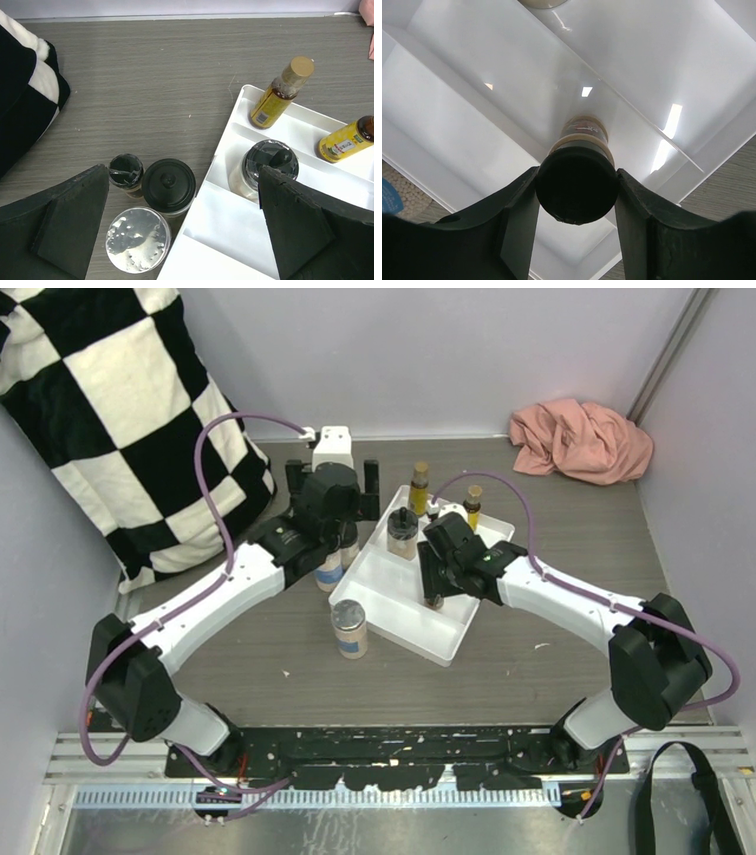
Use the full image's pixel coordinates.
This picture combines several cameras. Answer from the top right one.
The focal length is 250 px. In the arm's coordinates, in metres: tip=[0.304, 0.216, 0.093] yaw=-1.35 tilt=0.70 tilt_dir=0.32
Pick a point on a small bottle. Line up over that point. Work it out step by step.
Small bottle: at (577, 186)
Spot straight below the gripper: (574, 173)
Gap right in the picture: about 0.004 m
Gap up in the picture: about 0.005 m, after correcting for the viewing angle (in raw pixels, the point is below the landing spot)
Picture right, in the arm's axes = (cos(yaw), sin(yaw)) = (cos(-1.35), sin(-1.35)) = (0.219, -0.976)
Picture up, in the arm's axes = (-sin(yaw), cos(yaw)) = (0.976, 0.219)
Move = gap right * picture right + gap up * picture up = 0.004 * (0.219, -0.976) + 0.005 * (0.976, 0.219) = (0.006, -0.003) m
New position = tip + move = (0.304, 0.216) + (0.006, -0.003) = (0.310, 0.213) m
Distance to move = sqrt(0.006^2 + (-0.003)^2) = 0.007 m
Lined up before the move (within 0.02 m)? 0.007 < 0.02, so yes
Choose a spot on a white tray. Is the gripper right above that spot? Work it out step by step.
White tray: at (452, 117)
Spot straight below the gripper: (574, 173)
Gap right in the picture: about -0.120 m
Gap up in the picture: about 0.028 m
Picture right, in the arm's axes = (cos(yaw), sin(yaw)) = (cos(-1.35), sin(-1.35)) = (0.219, -0.976)
Picture up, in the arm's axes = (-sin(yaw), cos(yaw)) = (0.976, 0.219)
Move = gap right * picture right + gap up * picture up = -0.120 * (0.219, -0.976) + 0.028 * (0.976, 0.219) = (0.001, 0.123) m
New position = tip + move = (0.304, 0.216) + (0.001, 0.123) = (0.305, 0.339) m
Distance to move = sqrt(0.001^2 + 0.123^2) = 0.123 m
Lined up (within 0.02 m)? 0.123 >= 0.02, so no
